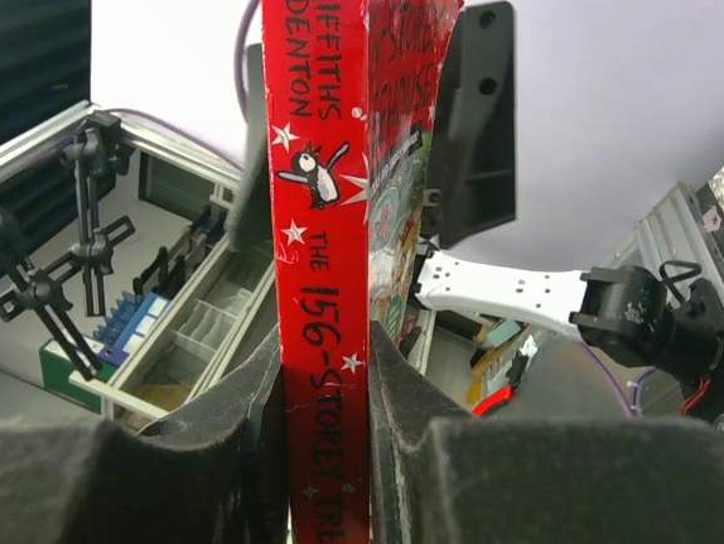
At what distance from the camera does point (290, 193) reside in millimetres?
98

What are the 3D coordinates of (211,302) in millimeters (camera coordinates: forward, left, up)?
(2551, 782, -157)

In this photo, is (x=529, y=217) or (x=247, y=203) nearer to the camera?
(x=247, y=203)

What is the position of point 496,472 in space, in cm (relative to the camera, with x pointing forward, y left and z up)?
(3.8, -1.0, -1.5)

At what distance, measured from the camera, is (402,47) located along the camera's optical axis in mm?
127

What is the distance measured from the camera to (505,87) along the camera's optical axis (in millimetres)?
227

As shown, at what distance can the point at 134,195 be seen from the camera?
10.285ft

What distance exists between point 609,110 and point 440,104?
52.1cm

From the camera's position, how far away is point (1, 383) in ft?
7.599

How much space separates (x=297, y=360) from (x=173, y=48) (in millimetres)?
759

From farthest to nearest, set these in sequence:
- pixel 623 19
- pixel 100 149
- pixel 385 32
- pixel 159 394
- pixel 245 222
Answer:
pixel 159 394
pixel 100 149
pixel 623 19
pixel 245 222
pixel 385 32

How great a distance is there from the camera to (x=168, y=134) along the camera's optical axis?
818mm

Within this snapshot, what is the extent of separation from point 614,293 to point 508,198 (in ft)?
0.991

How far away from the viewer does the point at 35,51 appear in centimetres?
201.7

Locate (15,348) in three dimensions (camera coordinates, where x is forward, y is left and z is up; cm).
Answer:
(221.9, 158.6, -35.3)

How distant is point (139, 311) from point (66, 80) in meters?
1.146

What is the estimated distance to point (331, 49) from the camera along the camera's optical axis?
0.088 m

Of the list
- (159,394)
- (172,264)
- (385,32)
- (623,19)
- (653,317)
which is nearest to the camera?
(385,32)

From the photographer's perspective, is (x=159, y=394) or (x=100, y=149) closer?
(x=100, y=149)

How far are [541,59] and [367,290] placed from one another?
25.46 inches

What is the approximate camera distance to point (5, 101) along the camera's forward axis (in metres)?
2.002

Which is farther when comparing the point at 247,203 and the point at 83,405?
the point at 83,405

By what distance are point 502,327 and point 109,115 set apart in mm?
2293
